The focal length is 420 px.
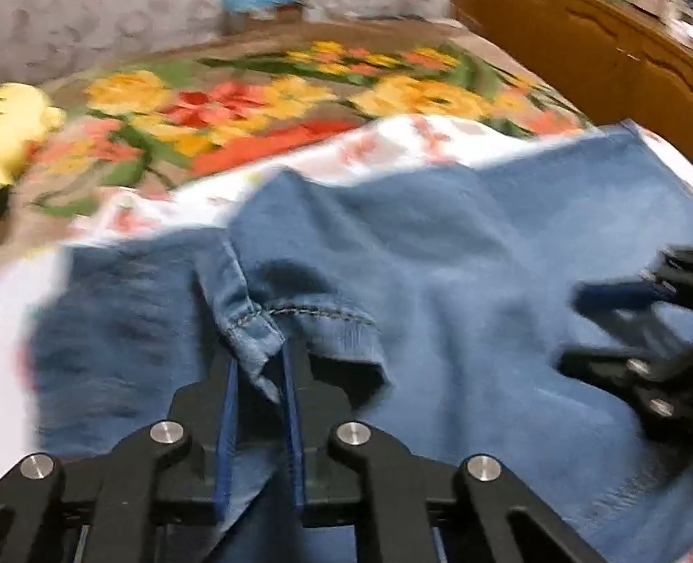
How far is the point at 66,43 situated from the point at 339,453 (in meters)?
1.921

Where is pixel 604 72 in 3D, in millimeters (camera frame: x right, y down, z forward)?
(950, -682, 1164)

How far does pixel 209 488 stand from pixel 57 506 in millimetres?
29

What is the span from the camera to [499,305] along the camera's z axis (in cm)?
19.0

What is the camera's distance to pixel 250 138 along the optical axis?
0.749 metres

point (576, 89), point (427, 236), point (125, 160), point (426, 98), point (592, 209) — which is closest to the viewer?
point (427, 236)

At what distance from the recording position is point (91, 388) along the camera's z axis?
149 mm

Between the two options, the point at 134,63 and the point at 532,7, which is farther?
the point at 532,7

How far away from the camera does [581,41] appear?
120.0cm

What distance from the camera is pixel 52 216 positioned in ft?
1.731

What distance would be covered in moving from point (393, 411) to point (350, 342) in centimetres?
3.5

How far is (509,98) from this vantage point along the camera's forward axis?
0.918 meters

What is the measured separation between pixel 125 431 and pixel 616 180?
0.371 meters

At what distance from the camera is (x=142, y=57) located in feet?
3.145

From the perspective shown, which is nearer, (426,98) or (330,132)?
(330,132)

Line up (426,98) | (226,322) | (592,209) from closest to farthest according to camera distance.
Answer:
(226,322) < (592,209) < (426,98)

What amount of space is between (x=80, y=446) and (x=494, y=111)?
3.151 ft

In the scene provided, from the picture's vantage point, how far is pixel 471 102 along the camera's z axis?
885 millimetres

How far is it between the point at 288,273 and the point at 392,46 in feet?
3.701

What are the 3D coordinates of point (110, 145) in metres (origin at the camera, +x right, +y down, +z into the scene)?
(-0.449, -0.264, 0.704)

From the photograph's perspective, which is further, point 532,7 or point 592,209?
point 532,7

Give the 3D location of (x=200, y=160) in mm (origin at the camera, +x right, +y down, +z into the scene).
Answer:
(-253, -213, 695)

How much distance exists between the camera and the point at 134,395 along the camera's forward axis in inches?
5.85
